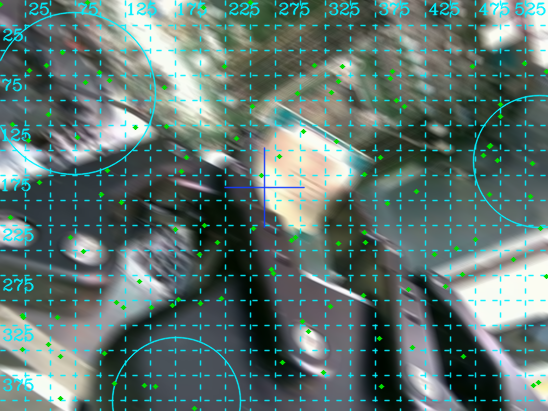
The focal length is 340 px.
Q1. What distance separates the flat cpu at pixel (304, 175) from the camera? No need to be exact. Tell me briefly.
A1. I'd estimate 149 mm.

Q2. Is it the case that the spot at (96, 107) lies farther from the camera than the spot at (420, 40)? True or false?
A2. True

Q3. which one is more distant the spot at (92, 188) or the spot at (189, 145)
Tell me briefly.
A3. That's the spot at (189, 145).

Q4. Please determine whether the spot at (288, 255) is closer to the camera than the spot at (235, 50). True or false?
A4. True

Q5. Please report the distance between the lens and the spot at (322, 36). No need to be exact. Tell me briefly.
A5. 283 mm from the camera.

